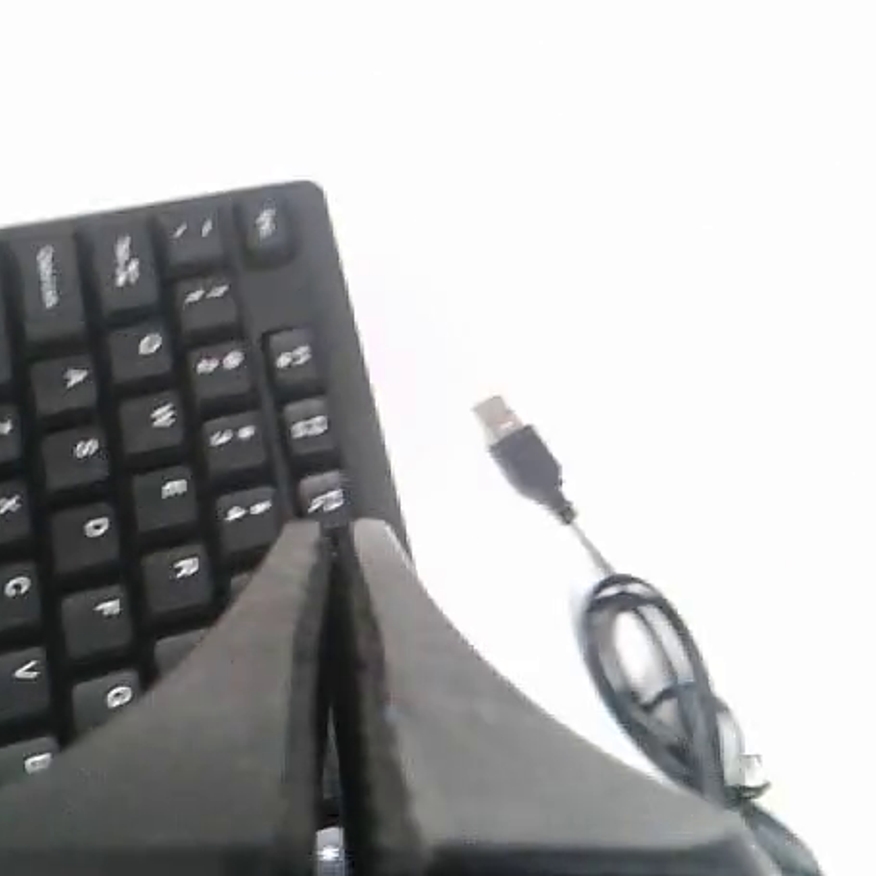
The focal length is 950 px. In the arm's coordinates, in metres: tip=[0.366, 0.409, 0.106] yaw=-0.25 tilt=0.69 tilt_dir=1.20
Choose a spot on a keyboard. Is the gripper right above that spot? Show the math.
Keyboard: pixel (64, 424)
Going straight down, the gripper lands at: (265, 668)
Error right in the picture ≈ -0.052 m
Error up in the picture ≈ 0.056 m
Picture right, in the arm's axes = (cos(yaw), sin(yaw)) = (cos(-0.25), sin(-0.25)) = (0.969, -0.247)
Picture up, in the arm's axes = (-sin(yaw), cos(yaw)) = (0.247, 0.969)
Move = error right · picture right + error up · picture up = -0.052 · (0.969, -0.247) + 0.056 · (0.247, 0.969) = (-0.037, 0.067) m
Target = tip + move = (0.366, 0.409) + (-0.037, 0.067) = (0.329, 0.476) m
Length of the move = √((-0.037)² + 0.067²) = 0.077 m
Lined up (within 0.02 m)? 0.077 ≥ 0.02, so no
